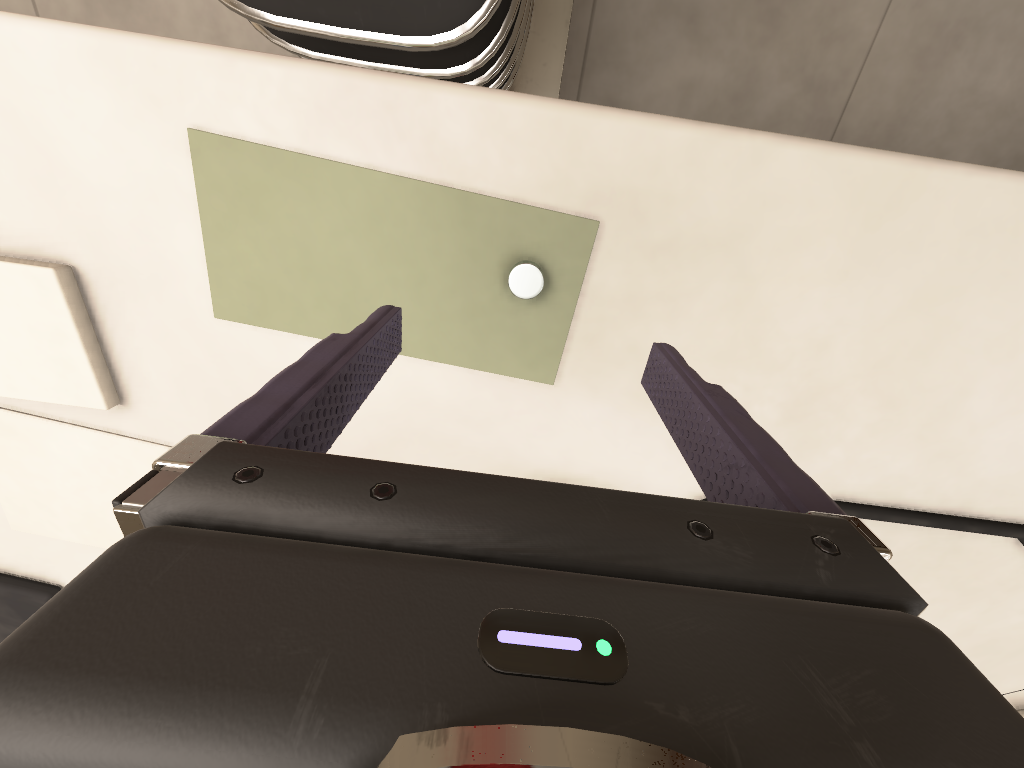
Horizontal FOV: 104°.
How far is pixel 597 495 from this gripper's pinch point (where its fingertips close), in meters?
0.136

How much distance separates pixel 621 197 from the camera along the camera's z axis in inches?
12.98

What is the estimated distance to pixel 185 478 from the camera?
6.8cm

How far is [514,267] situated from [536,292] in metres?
0.029

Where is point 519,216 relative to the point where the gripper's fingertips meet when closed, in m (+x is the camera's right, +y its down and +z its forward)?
(-0.001, -0.122, 0.129)

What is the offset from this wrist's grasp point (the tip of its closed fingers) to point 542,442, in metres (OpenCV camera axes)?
(0.027, 0.085, 0.236)

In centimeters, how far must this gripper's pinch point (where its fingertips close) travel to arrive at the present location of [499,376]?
20.2

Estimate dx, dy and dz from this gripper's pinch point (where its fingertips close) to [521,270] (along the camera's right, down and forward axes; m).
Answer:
(0.001, -0.078, 0.136)

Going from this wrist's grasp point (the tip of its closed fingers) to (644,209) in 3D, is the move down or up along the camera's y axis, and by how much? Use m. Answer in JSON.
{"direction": "up", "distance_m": 0.127}

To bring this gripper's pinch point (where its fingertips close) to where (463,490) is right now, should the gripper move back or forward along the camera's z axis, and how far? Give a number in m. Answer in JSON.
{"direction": "back", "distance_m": 0.133}

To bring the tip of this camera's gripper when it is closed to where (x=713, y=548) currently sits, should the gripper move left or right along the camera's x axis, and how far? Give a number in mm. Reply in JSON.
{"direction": "right", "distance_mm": 28}

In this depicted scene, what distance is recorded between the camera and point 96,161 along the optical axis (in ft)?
1.083

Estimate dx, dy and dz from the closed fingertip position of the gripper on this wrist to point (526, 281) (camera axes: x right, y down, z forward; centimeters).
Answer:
(0.6, -7.0, 14.0)

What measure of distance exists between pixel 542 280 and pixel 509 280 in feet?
0.095

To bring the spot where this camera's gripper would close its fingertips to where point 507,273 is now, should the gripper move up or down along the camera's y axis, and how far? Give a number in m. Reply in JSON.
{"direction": "up", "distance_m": 0.080}

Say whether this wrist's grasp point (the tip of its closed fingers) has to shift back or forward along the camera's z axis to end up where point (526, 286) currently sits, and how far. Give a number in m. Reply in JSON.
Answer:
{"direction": "forward", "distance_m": 0.142}

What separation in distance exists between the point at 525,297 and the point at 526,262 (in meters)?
0.030

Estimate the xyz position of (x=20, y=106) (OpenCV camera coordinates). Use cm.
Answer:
(-38.9, -22.0, 31.4)

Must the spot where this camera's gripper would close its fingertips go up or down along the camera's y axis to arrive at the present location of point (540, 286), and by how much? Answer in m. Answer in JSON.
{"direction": "up", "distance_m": 0.066}

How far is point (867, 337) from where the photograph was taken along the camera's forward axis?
1.237 ft
